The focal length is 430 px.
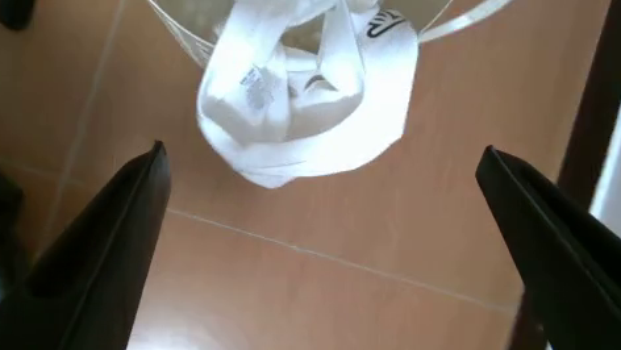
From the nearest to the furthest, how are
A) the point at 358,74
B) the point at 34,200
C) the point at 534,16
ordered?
the point at 358,74 < the point at 34,200 < the point at 534,16

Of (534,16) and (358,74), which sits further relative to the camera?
(534,16)

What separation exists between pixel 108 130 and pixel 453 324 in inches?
26.08

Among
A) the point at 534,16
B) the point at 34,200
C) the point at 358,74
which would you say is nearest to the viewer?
the point at 358,74

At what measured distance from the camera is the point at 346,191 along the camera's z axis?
2.319 ft

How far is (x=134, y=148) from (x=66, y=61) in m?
0.169

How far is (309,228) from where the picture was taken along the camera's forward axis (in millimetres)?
697

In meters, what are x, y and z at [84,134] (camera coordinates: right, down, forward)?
(-0.350, -0.062, 0.636)

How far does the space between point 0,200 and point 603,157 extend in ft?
3.168

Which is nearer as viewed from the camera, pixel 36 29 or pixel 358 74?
pixel 358 74

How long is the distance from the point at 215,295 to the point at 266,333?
0.346 feet

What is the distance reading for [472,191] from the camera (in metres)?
0.742

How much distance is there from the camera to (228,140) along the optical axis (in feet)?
1.153

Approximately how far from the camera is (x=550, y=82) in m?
0.770

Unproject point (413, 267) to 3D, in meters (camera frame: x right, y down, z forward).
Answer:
(0.177, 0.160, 0.728)

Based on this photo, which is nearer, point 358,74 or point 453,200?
point 358,74

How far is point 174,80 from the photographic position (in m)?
0.659

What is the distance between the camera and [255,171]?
0.372m

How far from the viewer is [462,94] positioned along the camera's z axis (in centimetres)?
74.1

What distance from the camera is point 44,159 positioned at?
0.625 m

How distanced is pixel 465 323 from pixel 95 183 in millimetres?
664

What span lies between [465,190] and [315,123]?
1.553 ft

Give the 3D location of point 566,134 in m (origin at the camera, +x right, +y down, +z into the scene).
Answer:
(0.462, -0.072, 0.774)
